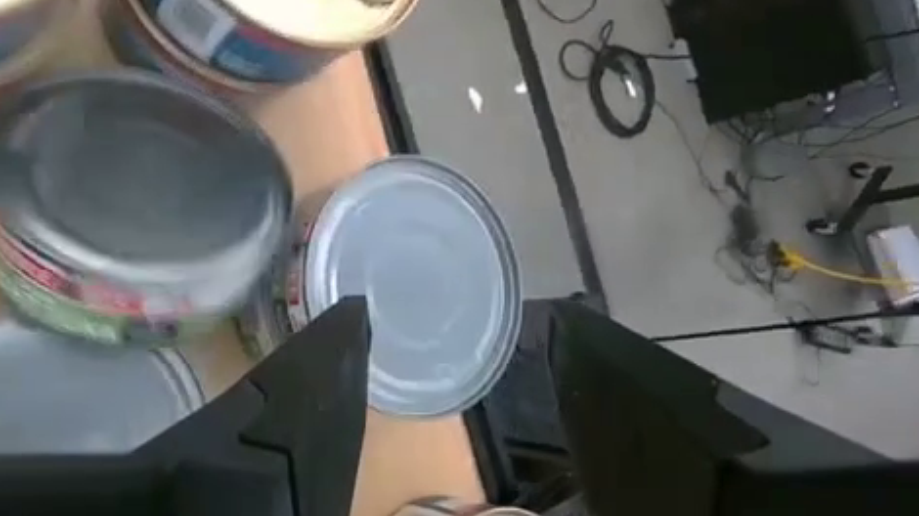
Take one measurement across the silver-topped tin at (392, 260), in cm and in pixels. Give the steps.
True span: about 8.4 cm
Edges: (335, 194), (496, 380)
Span in pixels = sqrt((496 - 335)^2 + (380 - 194)^2) = 246 px
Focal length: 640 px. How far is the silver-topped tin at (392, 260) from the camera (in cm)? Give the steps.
Depth = focal length * true span / span in pixels = 640 * 8.4 / 246 = 21.9 cm
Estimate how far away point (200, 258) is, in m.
0.17
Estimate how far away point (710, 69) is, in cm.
207.5
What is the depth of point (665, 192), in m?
1.93
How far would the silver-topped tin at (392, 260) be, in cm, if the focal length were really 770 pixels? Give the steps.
Depth = focal length * true span / span in pixels = 770 * 8.4 / 246 = 26.3 cm
